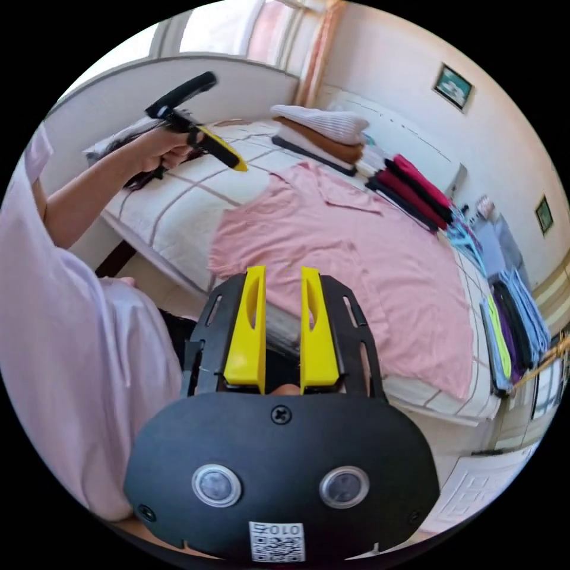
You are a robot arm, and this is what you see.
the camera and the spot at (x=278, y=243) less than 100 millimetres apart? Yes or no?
no
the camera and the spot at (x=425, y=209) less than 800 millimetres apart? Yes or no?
yes
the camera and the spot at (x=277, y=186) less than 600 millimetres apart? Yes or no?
yes
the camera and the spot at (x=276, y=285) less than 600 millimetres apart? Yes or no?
yes
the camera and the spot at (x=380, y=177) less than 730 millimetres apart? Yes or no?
yes
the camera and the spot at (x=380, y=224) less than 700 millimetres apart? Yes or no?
yes
